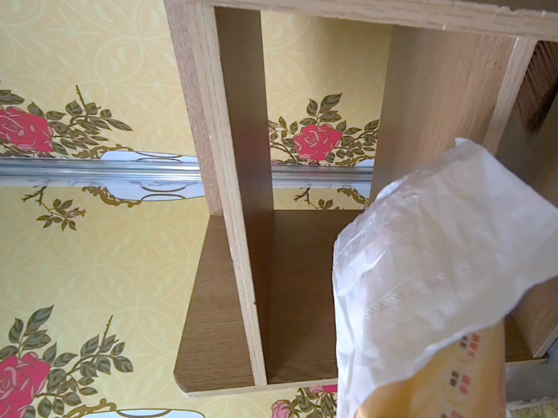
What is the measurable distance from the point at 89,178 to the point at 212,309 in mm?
634

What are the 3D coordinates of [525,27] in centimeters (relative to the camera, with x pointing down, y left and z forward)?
(-8.1, -11.7, 15.8)

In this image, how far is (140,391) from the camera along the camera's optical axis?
0.751 metres

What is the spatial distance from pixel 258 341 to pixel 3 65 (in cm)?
68.0

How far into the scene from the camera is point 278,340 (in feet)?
1.248

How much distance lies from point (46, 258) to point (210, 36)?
2.750 feet

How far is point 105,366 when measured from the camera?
2.538 feet

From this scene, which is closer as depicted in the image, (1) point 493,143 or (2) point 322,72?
(1) point 493,143

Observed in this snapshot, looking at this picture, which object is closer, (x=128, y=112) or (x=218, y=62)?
(x=218, y=62)

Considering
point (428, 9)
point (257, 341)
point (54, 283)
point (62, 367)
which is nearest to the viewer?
point (428, 9)

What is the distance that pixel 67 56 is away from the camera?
0.715 m

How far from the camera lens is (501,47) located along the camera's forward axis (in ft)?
0.586

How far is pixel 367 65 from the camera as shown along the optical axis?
2.264 ft

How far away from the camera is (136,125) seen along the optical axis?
2.709 ft

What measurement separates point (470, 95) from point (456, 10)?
0.070 meters

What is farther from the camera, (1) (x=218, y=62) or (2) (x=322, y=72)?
(2) (x=322, y=72)

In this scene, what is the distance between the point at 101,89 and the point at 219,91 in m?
0.653

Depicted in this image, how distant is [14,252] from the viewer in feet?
2.869

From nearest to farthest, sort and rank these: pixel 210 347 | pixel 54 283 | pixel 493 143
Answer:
pixel 493 143 < pixel 210 347 < pixel 54 283

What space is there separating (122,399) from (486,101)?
2.622 feet

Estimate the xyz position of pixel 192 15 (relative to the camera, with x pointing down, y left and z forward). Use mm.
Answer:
(-73, 32, 170)

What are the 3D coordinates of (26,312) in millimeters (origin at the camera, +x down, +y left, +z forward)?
(198, 476, 823)

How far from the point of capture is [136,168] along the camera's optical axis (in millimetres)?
916
